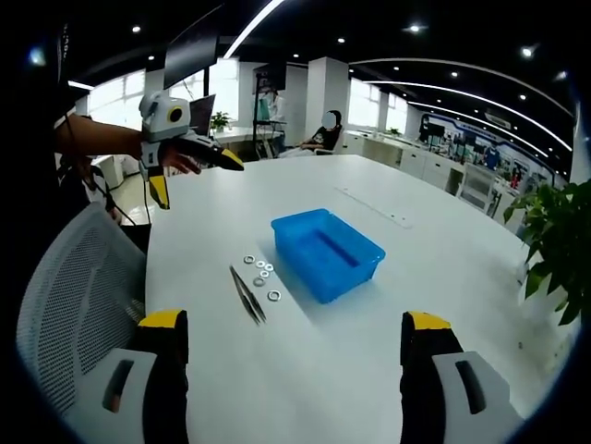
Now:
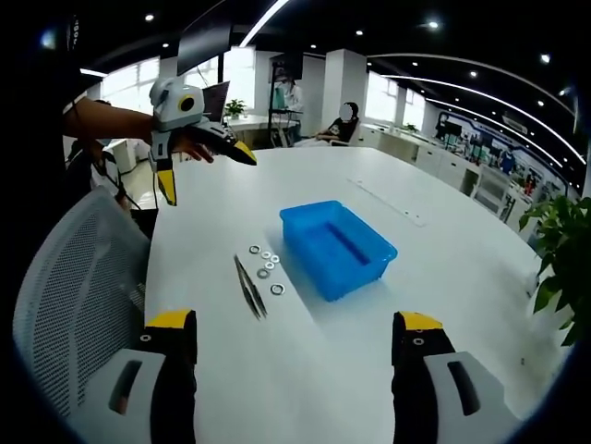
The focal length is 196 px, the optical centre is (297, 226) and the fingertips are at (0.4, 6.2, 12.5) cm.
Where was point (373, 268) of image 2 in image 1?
[363, 270]
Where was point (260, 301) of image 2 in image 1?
[259, 307]
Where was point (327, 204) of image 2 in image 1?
[315, 213]
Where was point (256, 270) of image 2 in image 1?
[252, 279]
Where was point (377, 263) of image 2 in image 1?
[366, 265]
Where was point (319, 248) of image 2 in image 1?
[311, 254]
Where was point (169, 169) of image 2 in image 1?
[161, 175]
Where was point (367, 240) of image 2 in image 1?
[356, 245]
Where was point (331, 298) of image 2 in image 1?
[326, 300]
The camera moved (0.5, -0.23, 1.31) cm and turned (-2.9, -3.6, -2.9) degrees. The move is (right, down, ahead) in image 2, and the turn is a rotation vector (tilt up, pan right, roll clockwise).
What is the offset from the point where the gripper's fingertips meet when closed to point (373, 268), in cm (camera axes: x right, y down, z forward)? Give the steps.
Same point in image 1: (363, 270)
Lens distortion: small
With the camera's turn undone = (363, 270) rotated by (2.9, 3.6, 2.9) degrees = (374, 264)
Shift in y = 264 - 268 = -4 px, too small to triangulate
Depth by eye ≈ 23.8 cm
Right of the camera ≈ 10.0 cm
Down from the camera ≈ 5.6 cm
Offset = (right, down, depth) - fingertips = (10.0, 5.6, 23.8) - (0.4, 6.2, 12.5) = (9.6, -0.6, 11.3) cm
Is that point where the fingertips would close? no
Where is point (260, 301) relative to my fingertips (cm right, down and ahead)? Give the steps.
Same point in image 1: (259, 307)
Lens distortion: small
With the camera's turn undone = (259, 307) rotated by (2.9, 3.6, 2.9) degrees = (269, 293)
Shift in x = 269 - 260 = 9 px, too small to triangulate
Depth by eye ≈ 24.1 cm
Right of the camera ≈ -4.8 cm
Down from the camera ≈ 9.9 cm
Offset = (right, down, depth) - fingertips = (-4.8, 9.9, 24.1) - (0.4, 6.2, 12.5) = (-5.2, 3.7, 11.6) cm
Is that point where the fingertips would close? no
